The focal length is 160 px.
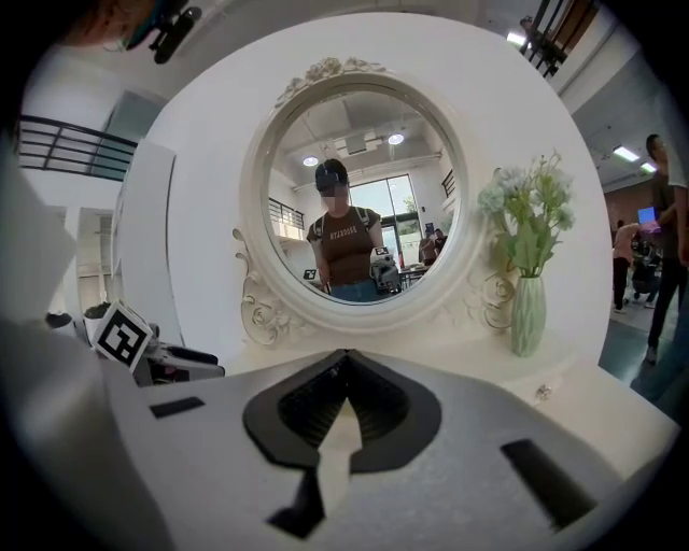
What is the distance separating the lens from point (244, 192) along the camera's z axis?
1.134ft

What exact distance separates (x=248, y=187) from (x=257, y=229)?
114mm

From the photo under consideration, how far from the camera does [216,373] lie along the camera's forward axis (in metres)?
0.183

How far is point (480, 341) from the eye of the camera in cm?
24.4

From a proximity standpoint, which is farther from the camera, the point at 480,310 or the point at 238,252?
the point at 238,252

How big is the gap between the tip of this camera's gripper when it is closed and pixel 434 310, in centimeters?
23.4

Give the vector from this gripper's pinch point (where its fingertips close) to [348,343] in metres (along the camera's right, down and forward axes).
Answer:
(0.011, 0.099, 0.212)

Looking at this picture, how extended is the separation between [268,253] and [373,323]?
27.4cm

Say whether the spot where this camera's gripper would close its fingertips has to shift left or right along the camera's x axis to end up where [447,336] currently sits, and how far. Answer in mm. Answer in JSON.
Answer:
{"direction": "right", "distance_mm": 199}

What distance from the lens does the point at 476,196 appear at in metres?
0.225

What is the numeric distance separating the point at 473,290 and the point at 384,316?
6.72 inches

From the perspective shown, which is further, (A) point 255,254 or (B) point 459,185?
(A) point 255,254

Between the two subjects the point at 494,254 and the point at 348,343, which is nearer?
the point at 494,254

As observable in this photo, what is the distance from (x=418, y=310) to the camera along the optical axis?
0.874 ft

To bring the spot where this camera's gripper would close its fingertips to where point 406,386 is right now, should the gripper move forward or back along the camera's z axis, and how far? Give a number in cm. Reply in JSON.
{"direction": "back", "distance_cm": 4.7}

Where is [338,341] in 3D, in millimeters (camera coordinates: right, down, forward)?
(-17, 150, 324)

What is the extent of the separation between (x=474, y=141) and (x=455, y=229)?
0.182 meters

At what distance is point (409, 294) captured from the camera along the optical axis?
286 mm

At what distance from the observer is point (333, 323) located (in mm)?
309

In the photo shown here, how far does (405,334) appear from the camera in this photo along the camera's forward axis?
288 millimetres

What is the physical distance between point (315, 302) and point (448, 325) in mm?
260

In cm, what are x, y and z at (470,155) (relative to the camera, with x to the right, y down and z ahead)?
(22.9, -21.2, 21.7)

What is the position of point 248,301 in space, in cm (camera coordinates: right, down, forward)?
(-25.0, 8.0, 37.2)

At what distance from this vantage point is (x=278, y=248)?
375 millimetres

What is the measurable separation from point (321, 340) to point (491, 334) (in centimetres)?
34.9
